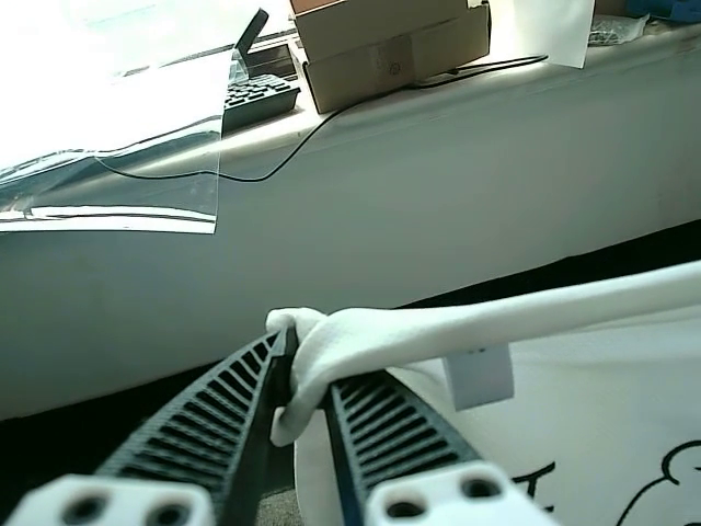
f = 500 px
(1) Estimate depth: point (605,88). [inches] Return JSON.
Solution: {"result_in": 18.9}
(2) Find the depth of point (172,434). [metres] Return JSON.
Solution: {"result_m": 0.087}
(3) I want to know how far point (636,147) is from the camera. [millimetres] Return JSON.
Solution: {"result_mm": 521}
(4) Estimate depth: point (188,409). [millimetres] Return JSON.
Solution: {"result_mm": 94}
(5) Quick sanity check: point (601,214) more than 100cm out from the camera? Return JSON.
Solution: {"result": false}
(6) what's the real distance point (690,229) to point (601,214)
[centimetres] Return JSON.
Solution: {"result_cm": 13.0}
